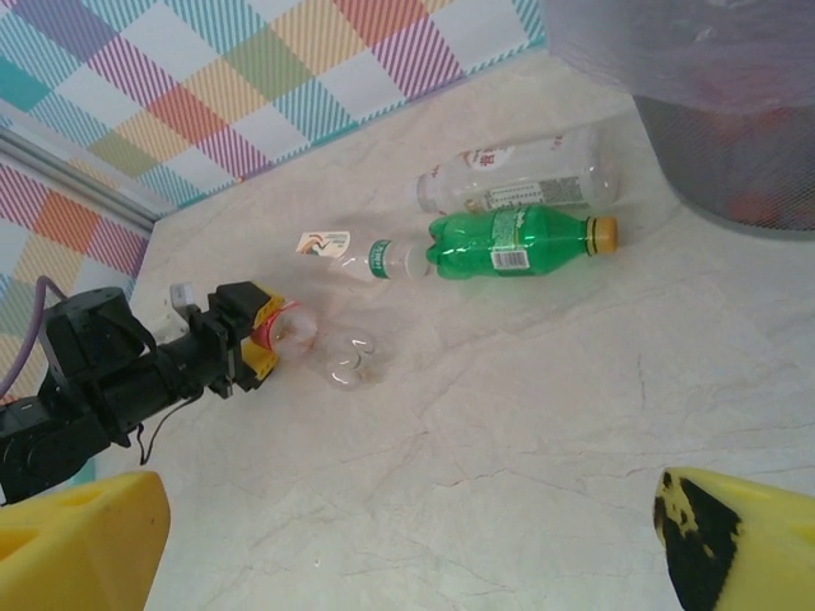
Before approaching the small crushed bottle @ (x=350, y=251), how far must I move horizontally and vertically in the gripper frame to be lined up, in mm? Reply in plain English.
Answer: The in-plane displacement from the gripper axis to the small crushed bottle @ (x=350, y=251) amounts to 56 millimeters to the left and 106 millimeters down.
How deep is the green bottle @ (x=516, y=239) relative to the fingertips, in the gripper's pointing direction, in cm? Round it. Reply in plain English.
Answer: Depth-wise, along the approach, the green bottle @ (x=516, y=239) lies in front of the fingers by 33 centimeters.
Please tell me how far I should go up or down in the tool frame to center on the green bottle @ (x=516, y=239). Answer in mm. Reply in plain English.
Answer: The TCP, moving up or down in gripper coordinates to center on the green bottle @ (x=516, y=239), needs to go 59 millimeters down.
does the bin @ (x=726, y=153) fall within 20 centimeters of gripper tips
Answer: no
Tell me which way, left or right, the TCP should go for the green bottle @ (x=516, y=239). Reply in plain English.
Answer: Relative to the end effector, the green bottle @ (x=516, y=239) falls on the right.
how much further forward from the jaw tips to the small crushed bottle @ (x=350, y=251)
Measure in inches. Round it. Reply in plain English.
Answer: The gripper's remaining advance to be level with the small crushed bottle @ (x=350, y=251) is 17 inches.
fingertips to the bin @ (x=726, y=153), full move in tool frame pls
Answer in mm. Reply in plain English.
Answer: Measured from the fingertips in the gripper frame, the bin @ (x=726, y=153) lies 183 millimeters to the right, 26 millimeters up and 226 millimeters forward.
